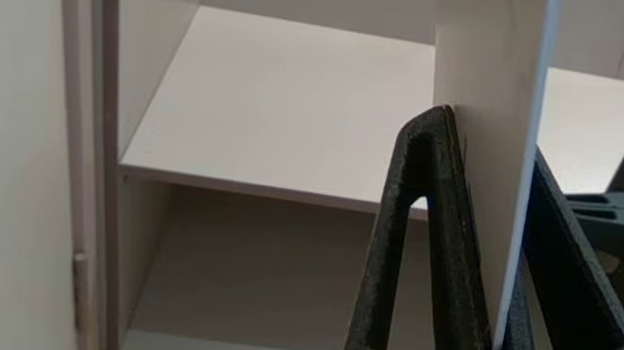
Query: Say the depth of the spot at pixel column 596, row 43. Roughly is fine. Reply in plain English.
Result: 125 cm or so.
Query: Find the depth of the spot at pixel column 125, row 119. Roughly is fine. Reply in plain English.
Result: 91 cm from the camera.
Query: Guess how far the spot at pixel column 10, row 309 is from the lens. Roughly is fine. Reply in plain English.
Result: It's 72 cm away.
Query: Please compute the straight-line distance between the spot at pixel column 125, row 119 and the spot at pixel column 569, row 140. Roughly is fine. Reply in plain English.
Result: Roughly 63 cm in a straight line.
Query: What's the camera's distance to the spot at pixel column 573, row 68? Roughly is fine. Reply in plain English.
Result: The spot at pixel column 573, row 68 sits about 128 cm away.
